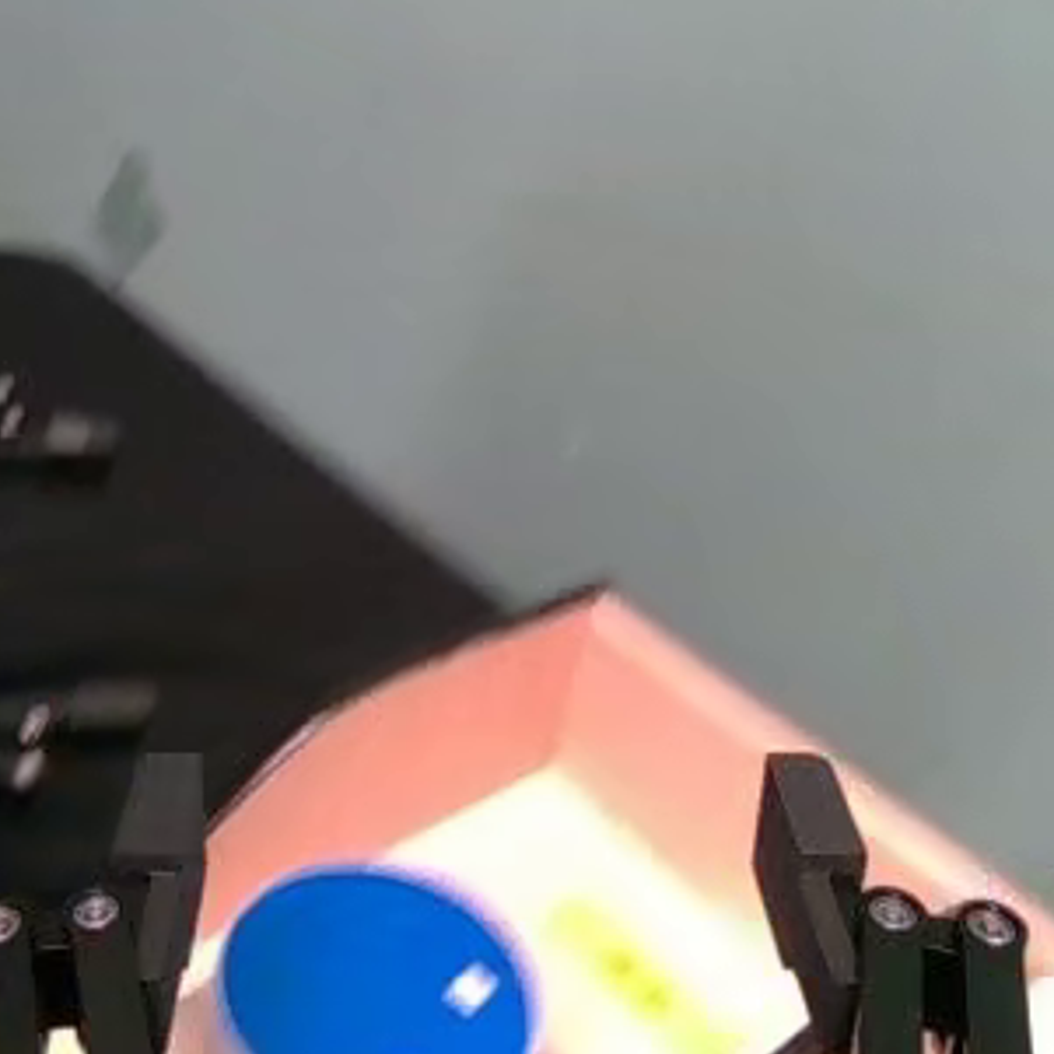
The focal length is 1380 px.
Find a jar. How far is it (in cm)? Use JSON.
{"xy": [376, 985], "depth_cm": 21.8}
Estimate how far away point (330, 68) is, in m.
0.619
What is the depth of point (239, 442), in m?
0.660
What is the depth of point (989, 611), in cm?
42.1
